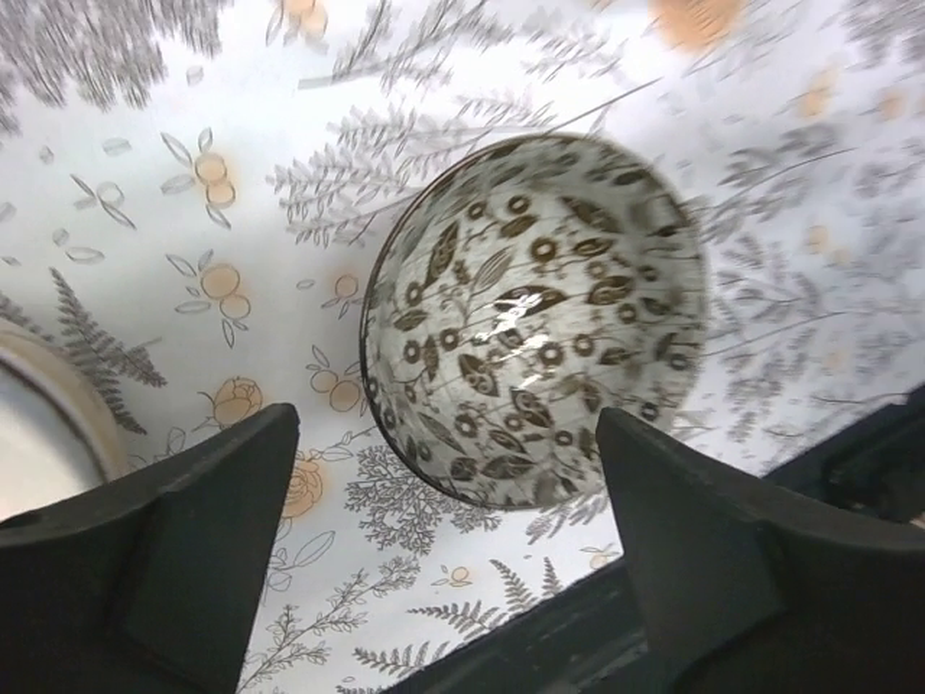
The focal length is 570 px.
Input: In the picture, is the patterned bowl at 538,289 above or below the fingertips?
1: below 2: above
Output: 2
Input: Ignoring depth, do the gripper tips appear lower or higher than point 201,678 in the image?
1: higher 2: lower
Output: 1
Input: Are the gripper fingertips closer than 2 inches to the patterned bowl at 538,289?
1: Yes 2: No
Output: 2
